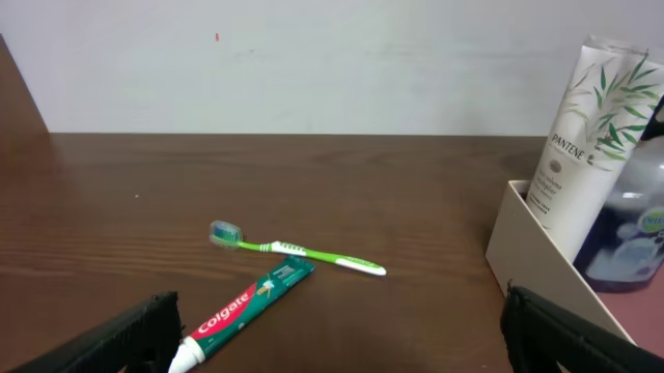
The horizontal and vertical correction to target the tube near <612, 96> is 17.5 centimetres to the right and 3.1 centimetres up.
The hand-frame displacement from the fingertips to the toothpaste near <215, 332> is 9.0 centimetres to the left, 13.9 centimetres down and 10.9 centimetres forward.
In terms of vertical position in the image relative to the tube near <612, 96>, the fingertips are further down.
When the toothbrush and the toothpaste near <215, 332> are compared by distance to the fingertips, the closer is the toothpaste.
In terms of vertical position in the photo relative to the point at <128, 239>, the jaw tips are further down.
